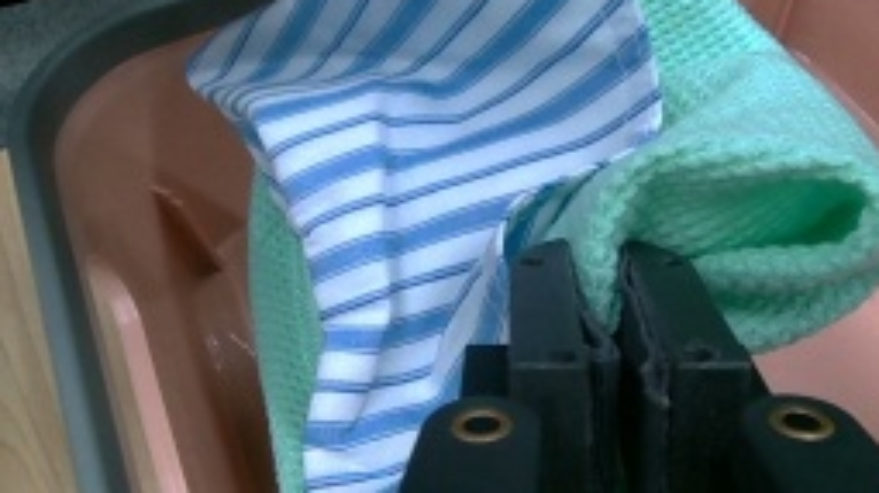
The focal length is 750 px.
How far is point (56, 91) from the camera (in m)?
0.18
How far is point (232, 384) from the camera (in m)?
0.22
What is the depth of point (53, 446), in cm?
21.8
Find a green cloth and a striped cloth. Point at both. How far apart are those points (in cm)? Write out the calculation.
Green cloth: at (756, 191), depth ≈ 10.7 cm
Striped cloth: at (432, 87), depth ≈ 13.0 cm
Difference in the image plane ≈ 5.3 cm
Depth difference = 13.0 - 10.7 = 2.3 cm
Distance = sqrt(difference in the image plane^2 + depth difference^2) = sqrt(5.3^2 + 2.3^2) = 5.8 cm
